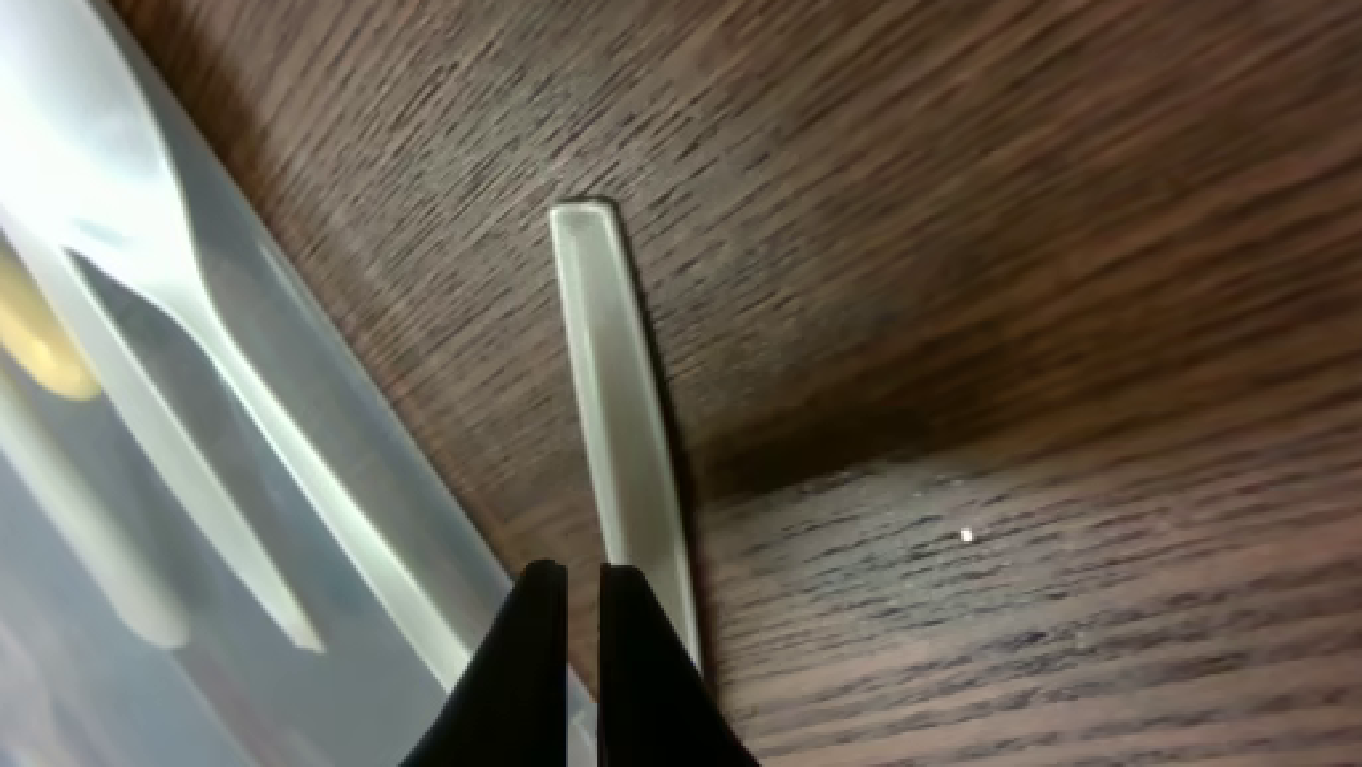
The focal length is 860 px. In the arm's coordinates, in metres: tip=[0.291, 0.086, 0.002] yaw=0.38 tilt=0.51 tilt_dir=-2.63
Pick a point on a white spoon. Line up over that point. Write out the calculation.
White spoon: pixel (91, 184)
Spot straight below the gripper: (638, 522)
Error right in the image ≈ -0.079 m
Error up in the image ≈ 0.032 m
Image right, in the arm's axes = (cos(yaw), sin(yaw)) = (cos(0.38), sin(0.38)) = (0.929, 0.371)
Image up, in the arm's axes = (-sin(yaw), cos(yaw)) = (-0.371, 0.929)
Move = error right × image right + error up × image up = -0.079 × (0.929, 0.371) + 0.032 × (-0.371, 0.929) = (-0.085, 0.000) m
Target = tip + move = (0.291, 0.086) + (-0.085, 0.000) = (0.206, 0.086) m
Length of the move = √((-0.085)² + 0.000²) = 0.085 m
Lined up before moving (within 0.02 m)? 0.085 ≥ 0.02, so no
